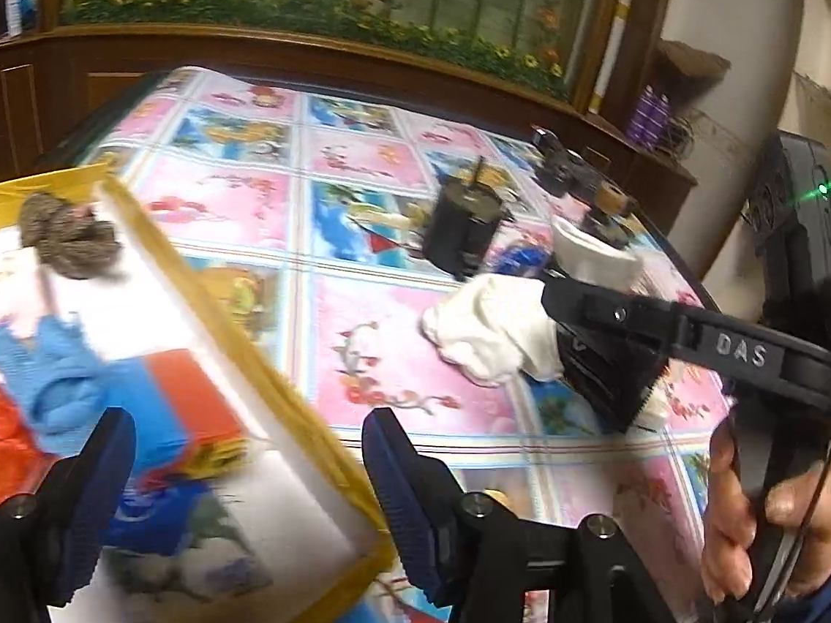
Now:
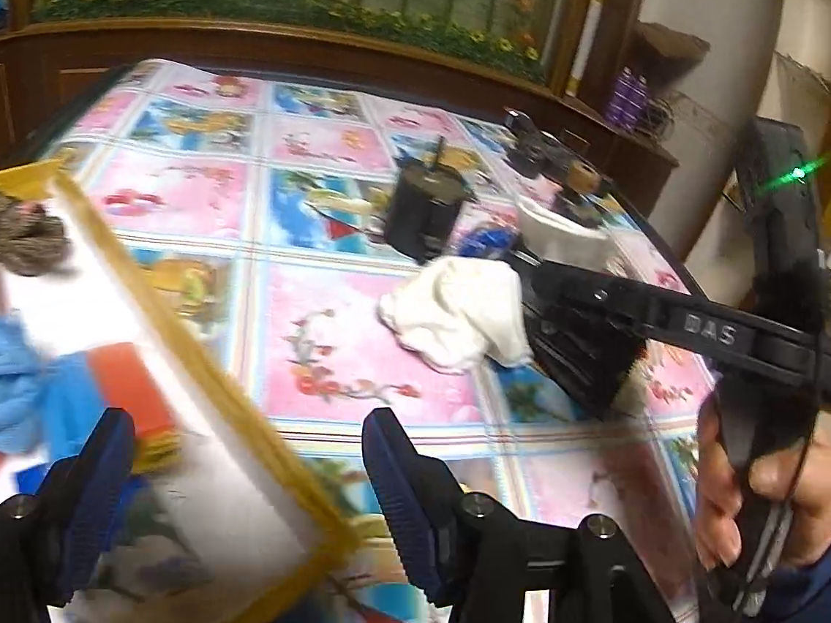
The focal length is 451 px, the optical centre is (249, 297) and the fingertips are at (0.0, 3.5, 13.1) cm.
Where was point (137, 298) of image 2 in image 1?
[192, 305]
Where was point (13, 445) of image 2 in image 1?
[72, 448]
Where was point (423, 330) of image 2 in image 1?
[464, 344]
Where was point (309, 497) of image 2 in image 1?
[366, 501]
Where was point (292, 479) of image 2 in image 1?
[350, 484]
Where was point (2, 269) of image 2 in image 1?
[50, 271]
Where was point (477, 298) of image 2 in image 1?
[514, 315]
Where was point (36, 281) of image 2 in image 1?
[87, 284]
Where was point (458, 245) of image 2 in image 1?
[493, 262]
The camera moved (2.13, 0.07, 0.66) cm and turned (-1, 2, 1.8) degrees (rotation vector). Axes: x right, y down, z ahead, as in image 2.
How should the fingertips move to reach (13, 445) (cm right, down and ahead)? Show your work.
Match in image 1: (72, 448)
Lens distortion: too large to triangulate
Depth by eye ≈ 16.8 cm
Right of the camera ≈ -10.2 cm
Down from the camera ≈ 6.4 cm
Offset = (right, down, depth) - fingertips = (-10.2, 6.4, 16.8) - (0.0, 3.5, 13.1) = (-10.2, 2.9, 3.7) cm
Is that point where the fingertips would close? no
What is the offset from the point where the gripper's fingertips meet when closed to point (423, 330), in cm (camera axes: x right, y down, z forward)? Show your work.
Match in image 1: (464, 344)
Lens distortion: too large to triangulate
Depth by eye ≈ 25.7 cm
Right of the camera ≈ 10.5 cm
Down from the camera ≈ 2.0 cm
Offset = (right, down, depth) - fingertips = (10.5, 2.0, 25.7) - (0.0, 3.5, 13.1) = (10.5, -1.5, 12.6) cm
Is that point where the fingertips would close? no
